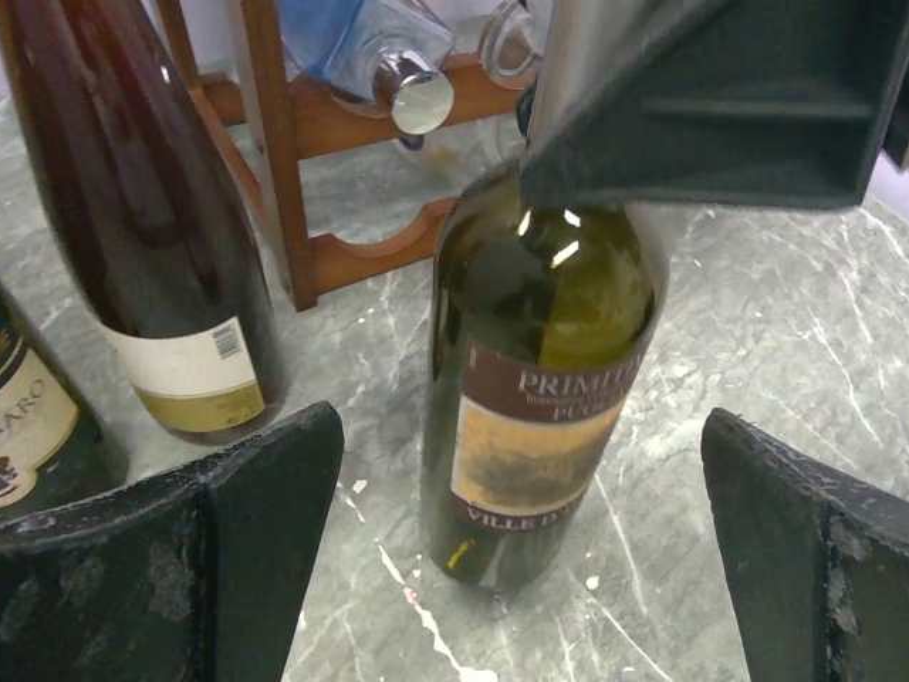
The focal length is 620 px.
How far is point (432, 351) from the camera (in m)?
0.20
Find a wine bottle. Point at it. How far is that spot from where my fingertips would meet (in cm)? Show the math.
Where the fingertips would meet: at (520, 417), depth ≈ 14.9 cm
Wine bottle: at (548, 276), depth ≈ 16.3 cm
Forward = object depth - fingertip depth = 16.3 - 14.9 = 1.4 cm
Right of the fingertips ≈ 0.7 cm
Down from the fingertips ≈ -3.6 cm
Straight-line distance = √(forward² + right² + down²) = √(1.4² + 0.7² + (-3.6)²) = 3.9 cm
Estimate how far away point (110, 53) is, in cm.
19.1
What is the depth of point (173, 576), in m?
0.08
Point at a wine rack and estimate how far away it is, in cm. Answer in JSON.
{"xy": [301, 127], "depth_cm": 32.1}
